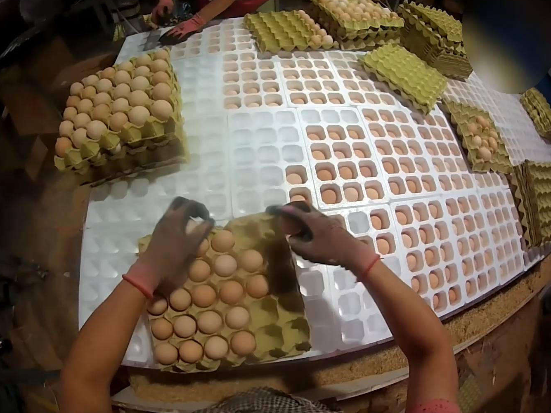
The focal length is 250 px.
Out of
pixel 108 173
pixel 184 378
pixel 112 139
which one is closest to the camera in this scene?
pixel 112 139

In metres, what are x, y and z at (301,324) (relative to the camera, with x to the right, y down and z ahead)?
(0.050, 0.211, 0.419)

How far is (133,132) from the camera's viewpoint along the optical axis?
0.416 metres

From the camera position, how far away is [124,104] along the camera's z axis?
1.360 ft

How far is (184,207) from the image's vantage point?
0.362 m

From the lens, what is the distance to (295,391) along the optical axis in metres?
0.509

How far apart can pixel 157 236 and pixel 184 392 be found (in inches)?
18.74

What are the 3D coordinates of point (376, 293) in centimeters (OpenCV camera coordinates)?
(14.5, 12.2, 32.4)

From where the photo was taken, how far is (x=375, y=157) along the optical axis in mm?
601

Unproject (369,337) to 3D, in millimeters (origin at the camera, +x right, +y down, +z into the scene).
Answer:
(201, 272, 453)

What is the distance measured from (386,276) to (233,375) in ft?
1.605

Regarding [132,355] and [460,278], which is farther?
[460,278]

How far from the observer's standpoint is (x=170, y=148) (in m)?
0.518

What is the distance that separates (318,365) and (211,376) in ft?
0.947

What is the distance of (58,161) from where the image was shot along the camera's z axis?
39.0 cm

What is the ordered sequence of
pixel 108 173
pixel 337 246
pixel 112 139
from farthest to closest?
pixel 108 173
pixel 112 139
pixel 337 246

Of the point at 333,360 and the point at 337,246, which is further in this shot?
the point at 333,360

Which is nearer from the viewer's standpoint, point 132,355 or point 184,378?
point 132,355

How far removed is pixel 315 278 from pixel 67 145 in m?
0.602

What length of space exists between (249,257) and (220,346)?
0.562ft

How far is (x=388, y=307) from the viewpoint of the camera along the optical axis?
12.23 inches

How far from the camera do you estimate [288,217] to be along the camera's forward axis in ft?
1.283

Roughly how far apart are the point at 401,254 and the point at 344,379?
14.88 inches
